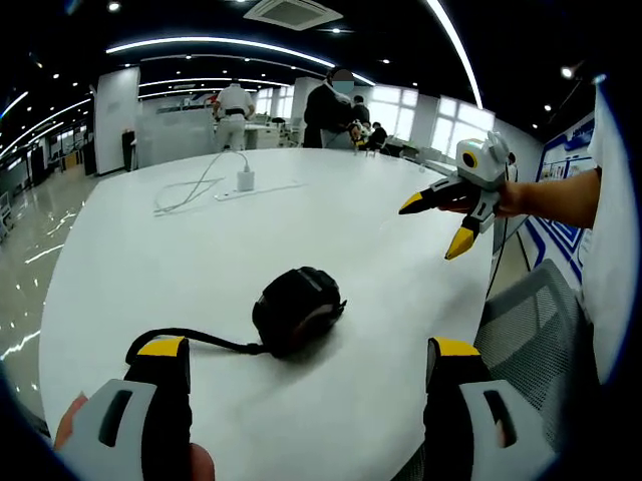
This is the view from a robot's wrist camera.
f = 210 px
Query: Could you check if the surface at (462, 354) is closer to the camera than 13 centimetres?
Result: yep
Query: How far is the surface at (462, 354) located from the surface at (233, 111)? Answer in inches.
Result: 115.7 inches
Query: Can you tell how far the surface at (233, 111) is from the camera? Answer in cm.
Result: 216.8 centimetres
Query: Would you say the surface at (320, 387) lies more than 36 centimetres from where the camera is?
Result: nope
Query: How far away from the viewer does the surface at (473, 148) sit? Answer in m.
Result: 0.204 metres
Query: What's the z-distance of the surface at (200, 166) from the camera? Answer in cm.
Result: 72.2 centimetres
